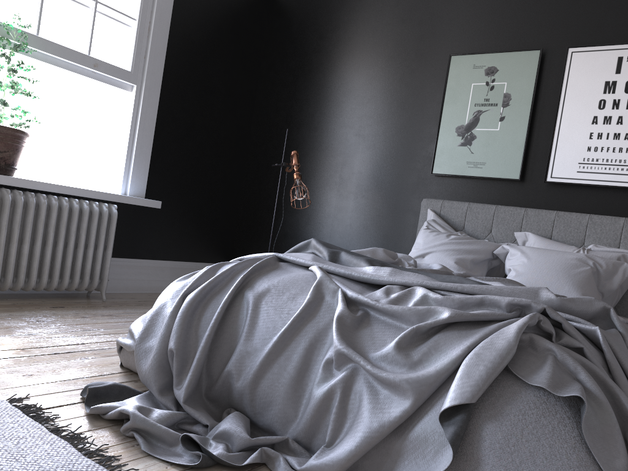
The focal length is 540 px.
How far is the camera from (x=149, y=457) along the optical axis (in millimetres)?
1884

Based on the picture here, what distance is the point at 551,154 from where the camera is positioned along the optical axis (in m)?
4.28

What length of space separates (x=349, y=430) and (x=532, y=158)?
10.9 feet

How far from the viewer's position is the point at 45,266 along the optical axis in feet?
13.6

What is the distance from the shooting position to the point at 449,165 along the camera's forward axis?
4.76 m

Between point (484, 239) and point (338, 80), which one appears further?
point (338, 80)

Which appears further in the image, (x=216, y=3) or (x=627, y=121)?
(x=216, y=3)

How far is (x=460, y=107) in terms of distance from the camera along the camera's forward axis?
4743mm

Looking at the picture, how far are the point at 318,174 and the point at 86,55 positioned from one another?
7.87ft

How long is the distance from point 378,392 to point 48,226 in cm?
326

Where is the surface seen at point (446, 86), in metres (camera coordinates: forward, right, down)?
(4.83, 1.17, -1.42)

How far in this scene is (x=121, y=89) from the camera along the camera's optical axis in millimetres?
4839

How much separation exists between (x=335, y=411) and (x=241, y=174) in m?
4.62

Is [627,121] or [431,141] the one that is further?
[431,141]

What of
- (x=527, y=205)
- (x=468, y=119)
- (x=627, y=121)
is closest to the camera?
(x=627, y=121)

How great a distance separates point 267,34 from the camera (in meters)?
6.20

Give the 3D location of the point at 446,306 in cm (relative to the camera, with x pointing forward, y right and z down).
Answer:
(208, 50, 23)

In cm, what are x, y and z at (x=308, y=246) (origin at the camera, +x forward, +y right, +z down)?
(312, -3, 0)

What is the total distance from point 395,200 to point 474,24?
1.68m

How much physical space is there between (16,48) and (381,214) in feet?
10.6

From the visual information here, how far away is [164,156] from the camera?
5340 millimetres

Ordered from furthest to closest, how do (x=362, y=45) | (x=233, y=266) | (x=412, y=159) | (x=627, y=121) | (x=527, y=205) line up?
(x=362, y=45), (x=412, y=159), (x=527, y=205), (x=627, y=121), (x=233, y=266)

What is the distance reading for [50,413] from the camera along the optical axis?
2.12 meters
